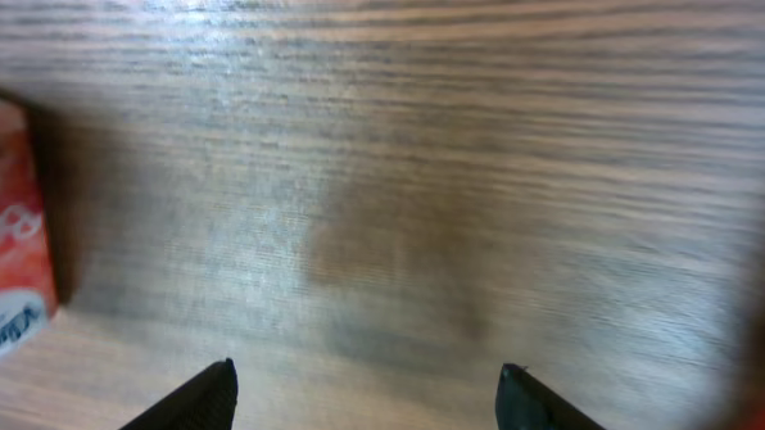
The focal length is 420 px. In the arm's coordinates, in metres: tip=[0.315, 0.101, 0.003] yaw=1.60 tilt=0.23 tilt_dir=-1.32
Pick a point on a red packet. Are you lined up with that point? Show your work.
Red packet: pixel (5, 275)
Going straight down, the gripper lands at: (380, 331)
Gap right in the image ≈ -0.103 m
Gap up in the image ≈ 0.011 m
Image right, in the arm's axes = (cos(yaw), sin(yaw)) = (cos(1.60), sin(1.60)) = (-0.029, 1.000)
Image up, in the arm's axes = (-sin(yaw), cos(yaw)) = (-1.000, -0.029)
Move = gap right × image right + gap up × image up = -0.103 × (-0.029, 1.000) + 0.011 × (-1.000, -0.029) = (-0.008, -0.103) m
New position = tip + move = (0.315, 0.101) + (-0.008, -0.103) = (0.307, -0.002) m
Distance to move = √((-0.008)² + (-0.103)²) = 0.103 m
Lined up (within 0.02 m)? 0.103 ≥ 0.02, so no
